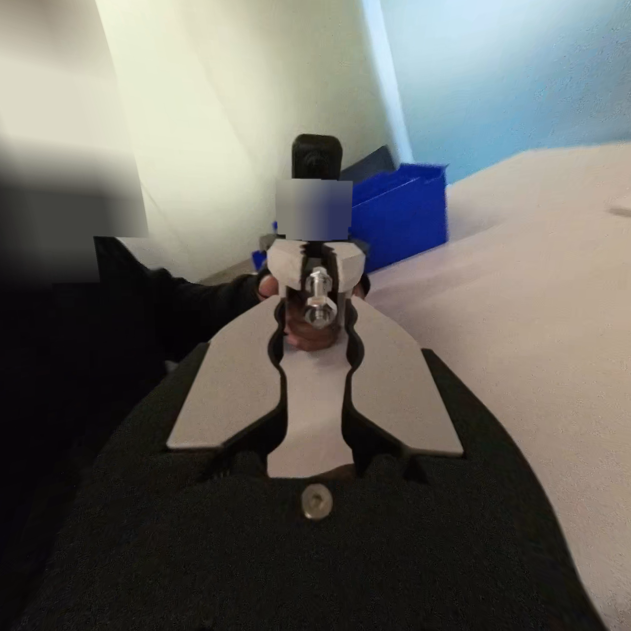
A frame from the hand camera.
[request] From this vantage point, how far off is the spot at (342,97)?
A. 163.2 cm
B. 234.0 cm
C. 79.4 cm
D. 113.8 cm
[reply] D.
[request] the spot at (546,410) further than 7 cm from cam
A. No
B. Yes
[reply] B.
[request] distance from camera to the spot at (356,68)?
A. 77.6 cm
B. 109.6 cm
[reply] B.
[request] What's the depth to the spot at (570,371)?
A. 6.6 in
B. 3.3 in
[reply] A.
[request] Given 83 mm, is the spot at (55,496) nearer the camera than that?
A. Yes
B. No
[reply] B.
